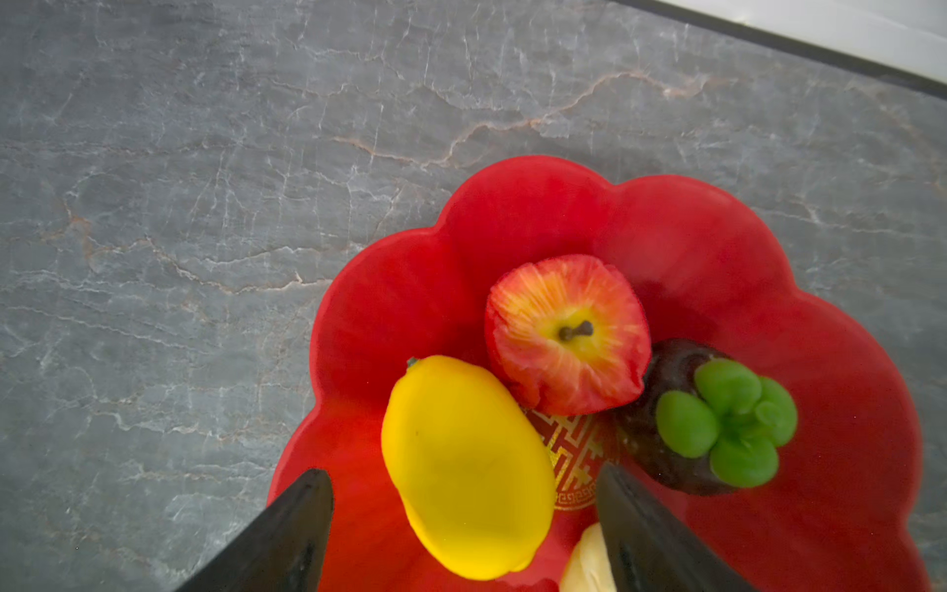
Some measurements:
**Question:** Suppose the picture were reflected as in a mirror. Where would the gripper sit relative to the apple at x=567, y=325, right or left?
**Answer:** Right

**Question:** If the image is covered over from the bottom upward, is the apple hidden before the cream wrinkled fruit at x=580, y=570?
**Answer:** No

